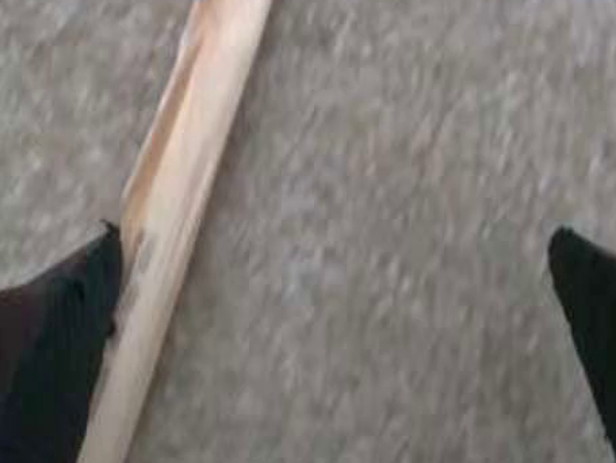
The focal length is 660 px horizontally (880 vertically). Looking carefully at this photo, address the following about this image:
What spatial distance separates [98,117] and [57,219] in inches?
0.79

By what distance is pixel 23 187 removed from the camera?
0.462 feet

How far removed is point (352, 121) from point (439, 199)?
0.023 meters

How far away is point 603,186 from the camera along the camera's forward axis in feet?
0.456

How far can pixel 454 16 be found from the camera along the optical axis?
0.499 feet

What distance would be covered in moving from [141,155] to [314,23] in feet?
0.150

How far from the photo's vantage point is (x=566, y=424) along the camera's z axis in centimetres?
12.4

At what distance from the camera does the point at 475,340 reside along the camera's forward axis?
12.9cm

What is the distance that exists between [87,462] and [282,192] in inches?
2.19

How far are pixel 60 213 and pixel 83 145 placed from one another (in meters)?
0.013

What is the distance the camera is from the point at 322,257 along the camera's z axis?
0.442 feet

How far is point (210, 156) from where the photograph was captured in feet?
0.438

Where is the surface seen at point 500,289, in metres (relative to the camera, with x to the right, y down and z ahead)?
(0.038, 0.009, 0.132)

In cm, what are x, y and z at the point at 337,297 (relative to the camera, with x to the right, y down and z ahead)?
(0.6, 1.0, 13.2)

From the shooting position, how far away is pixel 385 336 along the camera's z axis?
130mm

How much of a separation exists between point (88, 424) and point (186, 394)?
19 millimetres

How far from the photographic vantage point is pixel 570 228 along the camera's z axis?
131 millimetres

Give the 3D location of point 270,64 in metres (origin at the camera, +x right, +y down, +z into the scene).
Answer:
(-0.009, -0.028, 0.149)
